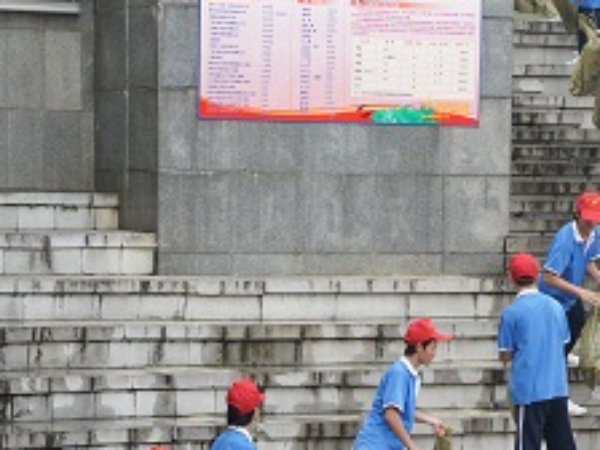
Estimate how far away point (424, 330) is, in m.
18.23
